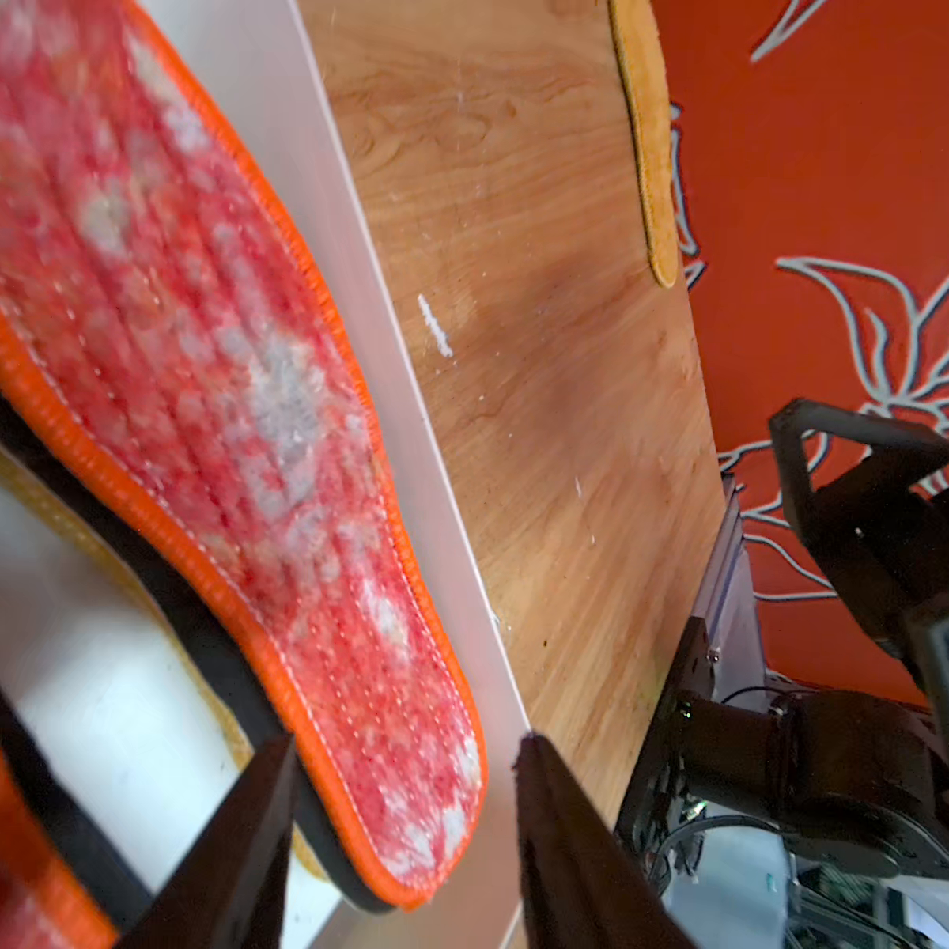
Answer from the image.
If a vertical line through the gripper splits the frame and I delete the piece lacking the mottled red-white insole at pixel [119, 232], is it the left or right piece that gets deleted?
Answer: Right.
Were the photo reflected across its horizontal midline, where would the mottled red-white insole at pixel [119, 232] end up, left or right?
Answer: Left.
